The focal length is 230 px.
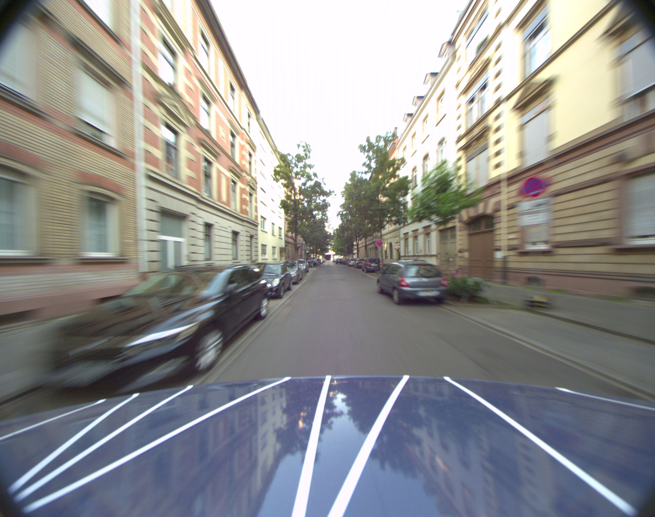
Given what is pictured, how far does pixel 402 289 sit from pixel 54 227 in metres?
9.17

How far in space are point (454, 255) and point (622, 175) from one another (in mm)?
9625

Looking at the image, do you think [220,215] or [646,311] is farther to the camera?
[220,215]

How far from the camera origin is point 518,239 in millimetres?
10125

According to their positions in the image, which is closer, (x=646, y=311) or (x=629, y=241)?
(x=646, y=311)

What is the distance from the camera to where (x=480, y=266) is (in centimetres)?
1320

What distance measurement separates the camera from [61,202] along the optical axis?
5.69 m

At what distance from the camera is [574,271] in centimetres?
789

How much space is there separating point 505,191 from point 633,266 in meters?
5.54

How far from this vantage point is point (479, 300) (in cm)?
808

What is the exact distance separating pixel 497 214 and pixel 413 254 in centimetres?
1183

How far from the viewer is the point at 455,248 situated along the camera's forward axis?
51.7 feet

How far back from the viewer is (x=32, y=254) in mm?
5120

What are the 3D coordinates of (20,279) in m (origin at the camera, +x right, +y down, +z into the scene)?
(-6.56, 0.39, 4.90)

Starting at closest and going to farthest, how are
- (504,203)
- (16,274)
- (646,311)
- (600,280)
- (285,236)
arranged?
(16,274)
(646,311)
(600,280)
(504,203)
(285,236)

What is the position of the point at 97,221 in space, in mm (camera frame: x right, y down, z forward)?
(-7182, -1227, 7132)

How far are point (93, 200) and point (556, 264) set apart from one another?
1538 centimetres

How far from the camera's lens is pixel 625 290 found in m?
6.46

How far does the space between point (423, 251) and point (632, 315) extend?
15134mm

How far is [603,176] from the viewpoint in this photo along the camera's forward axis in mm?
6982

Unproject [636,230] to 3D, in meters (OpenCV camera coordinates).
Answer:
(8.56, -0.84, 6.39)

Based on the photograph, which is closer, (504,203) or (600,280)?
(600,280)

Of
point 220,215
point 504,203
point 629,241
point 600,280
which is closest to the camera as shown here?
point 629,241
